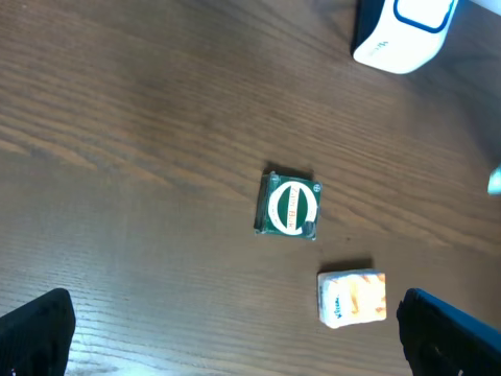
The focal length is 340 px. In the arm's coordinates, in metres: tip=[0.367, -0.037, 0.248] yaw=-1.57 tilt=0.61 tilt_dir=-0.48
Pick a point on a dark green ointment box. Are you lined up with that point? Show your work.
Dark green ointment box: at (289, 194)
Spot straight below the gripper: (152, 241)
Offset right in the image ≈ 0.138 m
Offset up in the image ≈ 0.050 m
Image right, in the arm's axes = (cos(yaw), sin(yaw)) = (cos(-1.57), sin(-1.57)) = (0.001, -1.000)
Image up, in the arm's axes = (-sin(yaw), cos(yaw)) = (1.000, 0.001)
Move = offset right * image right + offset up * image up = 0.138 * (0.001, -1.000) + 0.050 * (1.000, 0.001) = (0.050, -0.138) m
New position = tip + move = (0.367, -0.037) + (0.050, -0.138) = (0.417, -0.175) m
Distance to move = sqrt(0.050^2 + (-0.138)^2) = 0.147 m
Lined up (within 0.02 m)? 0.147 >= 0.02, so no
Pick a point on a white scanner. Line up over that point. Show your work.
White scanner: at (401, 25)
Spot straight below the gripper: (152, 241)
Offset right in the image ≈ 0.248 m
Offset up in the image ≈ 0.232 m
Image right, in the arm's axes = (cos(yaw), sin(yaw)) = (cos(-1.57), sin(-1.57)) = (0.001, -1.000)
Image up, in the arm's axes = (-sin(yaw), cos(yaw)) = (1.000, 0.001)
Move = offset right * image right + offset up * image up = 0.248 * (0.001, -1.000) + 0.232 * (1.000, 0.001) = (0.232, -0.248) m
New position = tip + move = (0.367, -0.037) + (0.232, -0.248) = (0.599, -0.285) m
Distance to move = sqrt(0.232^2 + (-0.248)^2) = 0.340 m
Lined up already (within 0.02 m)? 0.340 >= 0.02, so no
